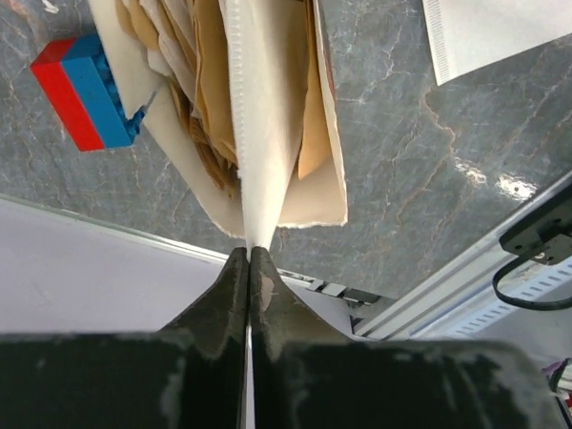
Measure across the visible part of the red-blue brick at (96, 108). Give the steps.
Physical size ≈ 7.3 cm
Edges: (56, 40), (120, 147)
Apparent size = sqrt((120 - 56)^2 + (147 - 40)^2) = 125 px
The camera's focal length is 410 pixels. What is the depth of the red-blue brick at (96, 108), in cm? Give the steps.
Distance = focal length * physical size / apparent size = 410 * 7.3 / 125 = 23.9 cm
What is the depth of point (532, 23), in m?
0.237
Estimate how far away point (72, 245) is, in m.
0.430
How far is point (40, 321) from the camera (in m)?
0.376
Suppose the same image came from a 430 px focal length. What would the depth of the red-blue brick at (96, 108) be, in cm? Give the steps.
Distance = focal length * physical size / apparent size = 430 * 7.3 / 125 = 25.1 cm
